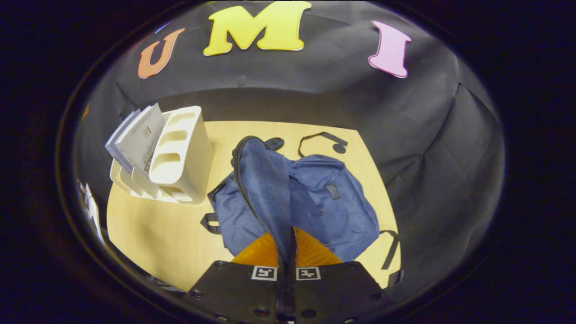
nearest to cam (the surface at (353, 168)|the surface at (374, 218)): The surface at (374, 218).
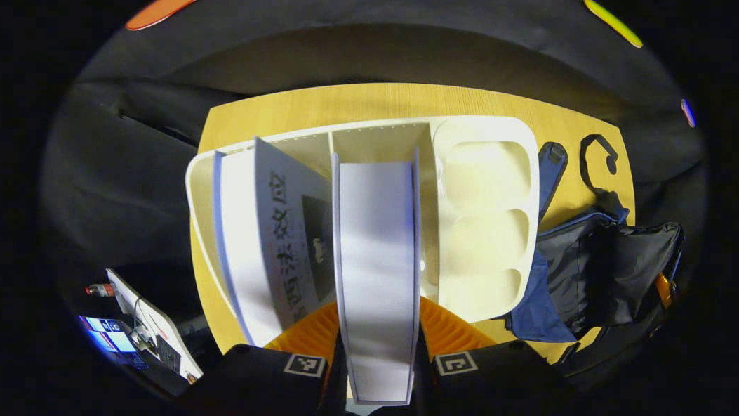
nearest to cam (the surface at (447, 303)|the surface at (530, 301)): The surface at (447, 303).
